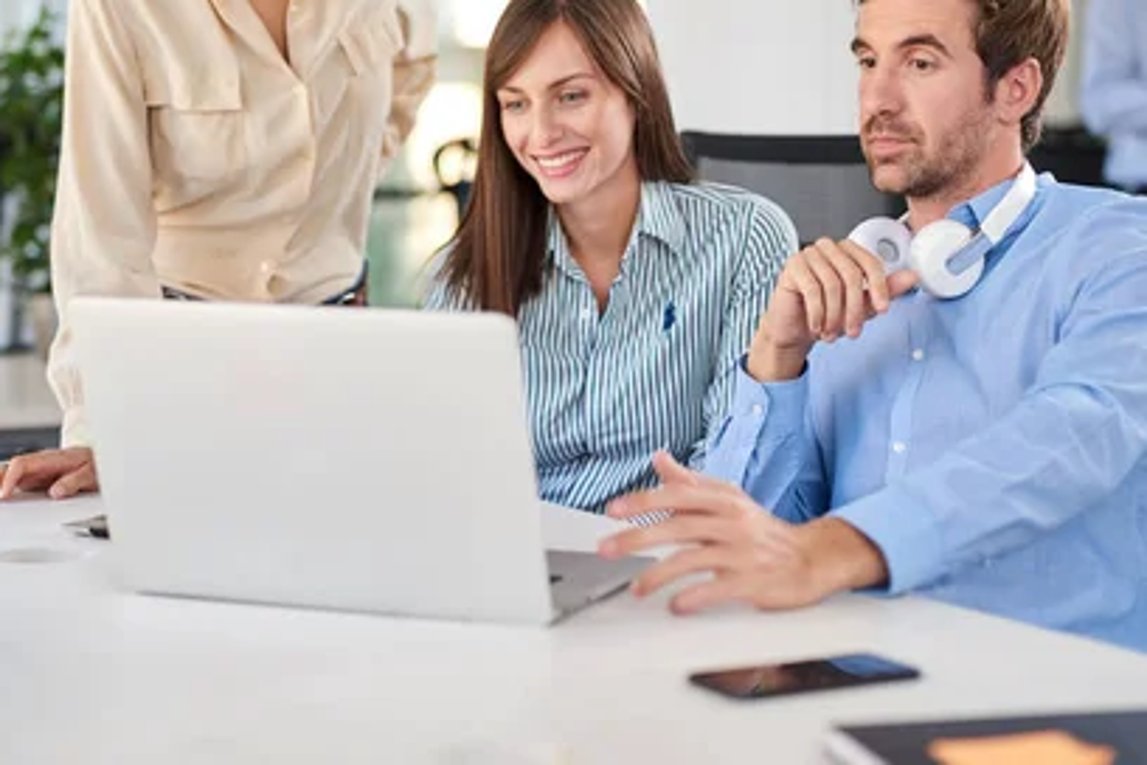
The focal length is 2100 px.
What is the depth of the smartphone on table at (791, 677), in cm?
137.4
